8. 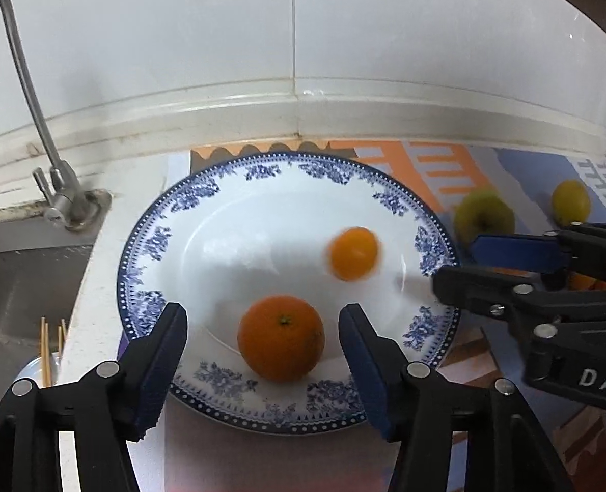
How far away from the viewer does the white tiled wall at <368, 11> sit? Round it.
Around 9 inches

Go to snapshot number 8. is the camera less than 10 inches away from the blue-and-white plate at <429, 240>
Yes

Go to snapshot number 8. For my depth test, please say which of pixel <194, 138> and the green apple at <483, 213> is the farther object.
Pixel <194, 138>

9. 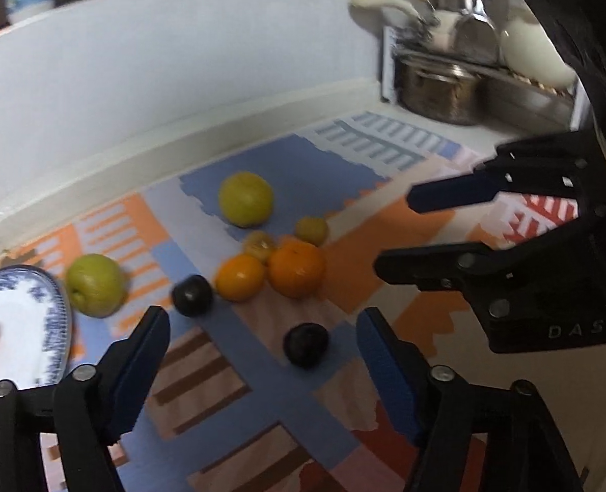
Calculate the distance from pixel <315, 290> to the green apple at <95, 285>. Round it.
Around 6 inches

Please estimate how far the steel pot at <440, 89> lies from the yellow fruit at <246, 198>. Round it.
Around 18 inches

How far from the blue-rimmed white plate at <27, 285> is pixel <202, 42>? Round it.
Around 14 inches

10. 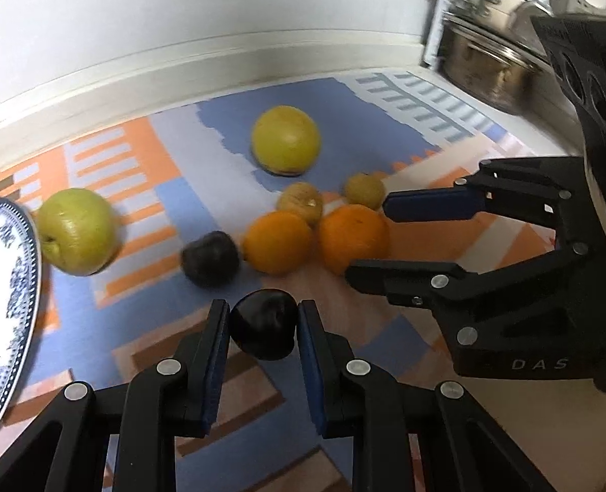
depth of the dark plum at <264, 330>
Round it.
Around 4 inches

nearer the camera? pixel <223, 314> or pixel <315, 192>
Pixel <223, 314>

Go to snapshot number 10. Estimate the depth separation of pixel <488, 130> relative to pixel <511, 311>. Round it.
Around 10 inches

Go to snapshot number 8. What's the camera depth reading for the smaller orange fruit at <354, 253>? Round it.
Around 7 inches

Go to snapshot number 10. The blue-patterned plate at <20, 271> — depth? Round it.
Around 5 inches

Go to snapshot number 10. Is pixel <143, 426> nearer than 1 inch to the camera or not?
No

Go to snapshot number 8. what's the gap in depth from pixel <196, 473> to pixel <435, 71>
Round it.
Around 7 inches

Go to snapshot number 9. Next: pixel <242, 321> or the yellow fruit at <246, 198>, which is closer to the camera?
Pixel <242, 321>

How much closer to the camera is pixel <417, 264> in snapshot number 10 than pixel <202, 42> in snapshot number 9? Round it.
8 inches

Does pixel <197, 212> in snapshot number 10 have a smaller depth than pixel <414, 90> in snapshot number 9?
Yes

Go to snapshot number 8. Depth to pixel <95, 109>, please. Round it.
Around 10 inches

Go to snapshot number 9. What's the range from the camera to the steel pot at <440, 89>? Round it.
Around 19 inches

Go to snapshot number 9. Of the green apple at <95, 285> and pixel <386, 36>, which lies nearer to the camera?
The green apple at <95, 285>

